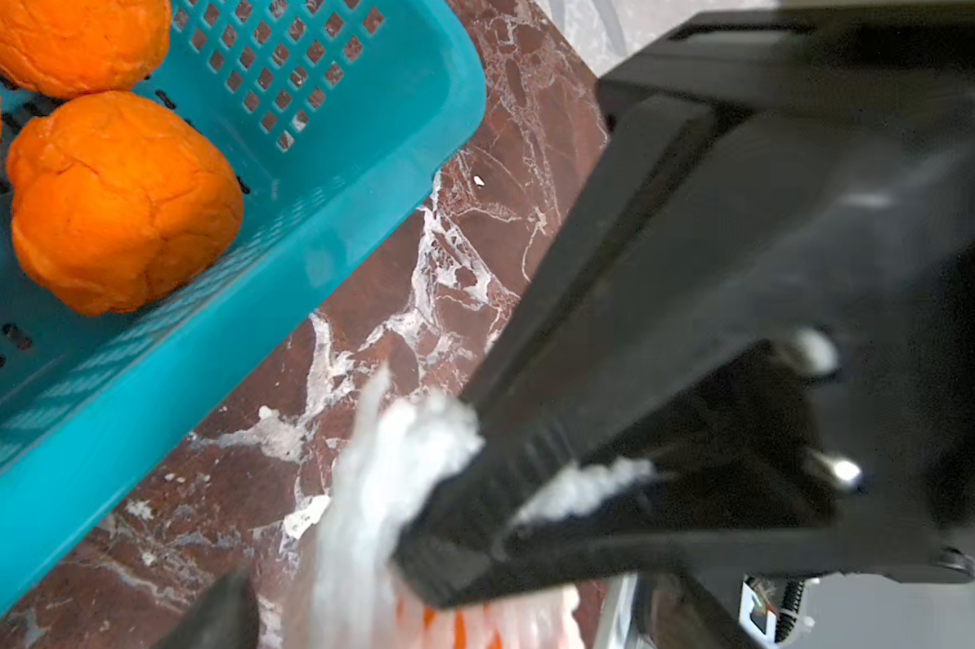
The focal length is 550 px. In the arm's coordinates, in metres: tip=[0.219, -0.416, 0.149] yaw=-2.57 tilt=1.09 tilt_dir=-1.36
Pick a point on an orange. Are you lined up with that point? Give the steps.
Orange: at (127, 197)
Spot straight below the gripper: (454, 593)
Gap right in the image ≈ -0.067 m
Gap up in the image ≈ 0.093 m
Image right, in the arm's axes = (cos(yaw), sin(yaw)) = (cos(-2.57), sin(-2.57)) = (-0.841, -0.541)
Image up, in the arm's axes = (-sin(yaw), cos(yaw)) = (0.541, -0.841)
Move = gap right * image right + gap up * image up = -0.067 * (-0.841, -0.541) + 0.093 * (0.541, -0.841) = (0.107, -0.042) m
Goal = tip + move = (0.219, -0.416) + (0.107, -0.042) = (0.326, -0.458) m
Length of the move = sqrt(0.107^2 + (-0.042)^2) = 0.115 m
Lined up (within 0.02 m)? 0.115 >= 0.02, so no
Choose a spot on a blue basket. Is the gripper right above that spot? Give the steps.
Blue basket: at (323, 72)
Spot straight below the gripper: (454, 593)
Gap right in the image ≈ -0.018 m
Gap up in the image ≈ 0.172 m
Image right, in the arm's axes = (cos(yaw), sin(yaw)) = (cos(-2.57), sin(-2.57)) = (-0.841, -0.541)
Image up, in the arm's axes = (-sin(yaw), cos(yaw)) = (0.541, -0.841)
Move = gap right * image right + gap up * image up = -0.018 * (-0.841, -0.541) + 0.172 * (0.541, -0.841) = (0.108, -0.135) m
Goal = tip + move = (0.219, -0.416) + (0.108, -0.135) = (0.327, -0.551) m
Length of the move = sqrt(0.108^2 + (-0.135)^2) = 0.173 m
Lined up (within 0.02 m)? 0.173 >= 0.02, so no
